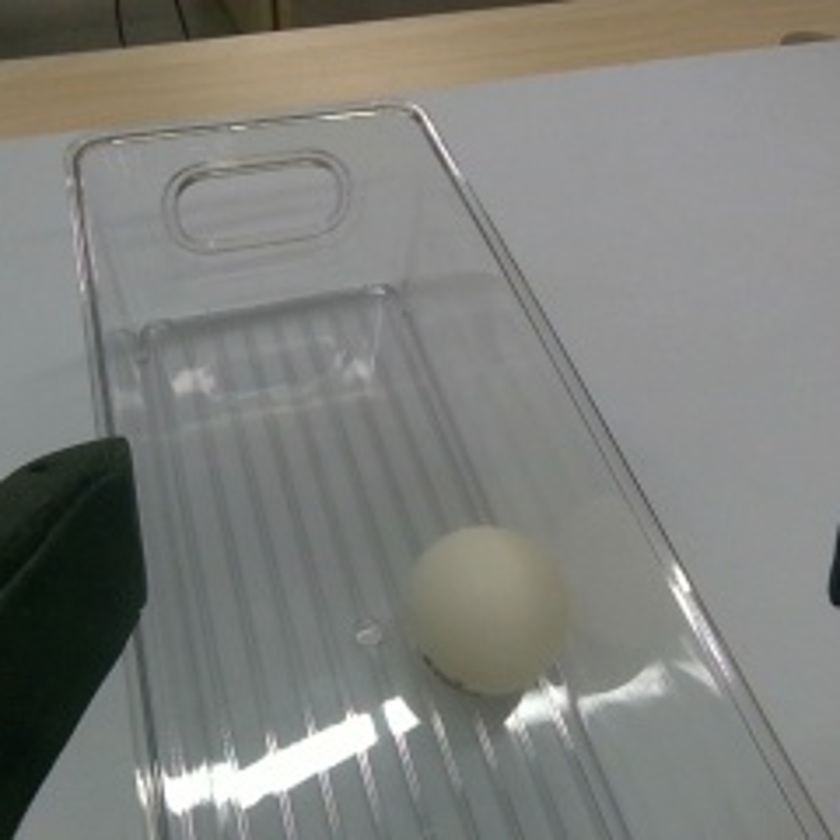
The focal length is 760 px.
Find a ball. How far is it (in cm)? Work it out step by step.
Position in the image: (484, 610)
Opposite edges: (488, 526), (488, 694)
Size in pixels = 694 − 526 = 168 px
Actual size ≈ 3.9 cm
Depth = focal length × actual size / size in pixels = 760 × 3.9 / 168 = 17.6 cm
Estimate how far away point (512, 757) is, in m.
0.190
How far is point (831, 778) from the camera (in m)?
0.194
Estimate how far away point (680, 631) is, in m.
0.213
